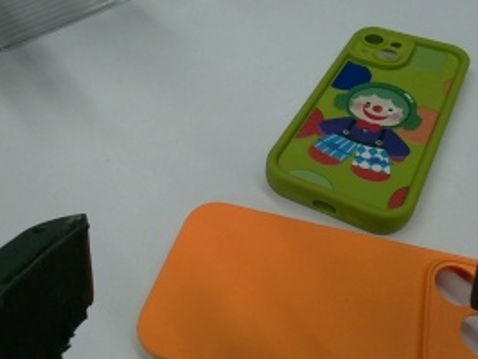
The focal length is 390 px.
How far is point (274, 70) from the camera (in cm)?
26.5
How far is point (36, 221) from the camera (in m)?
0.20
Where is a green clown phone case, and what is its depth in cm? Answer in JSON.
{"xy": [349, 160], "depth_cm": 19.9}
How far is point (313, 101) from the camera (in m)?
0.23
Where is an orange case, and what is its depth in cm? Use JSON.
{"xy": [297, 309], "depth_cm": 15.5}
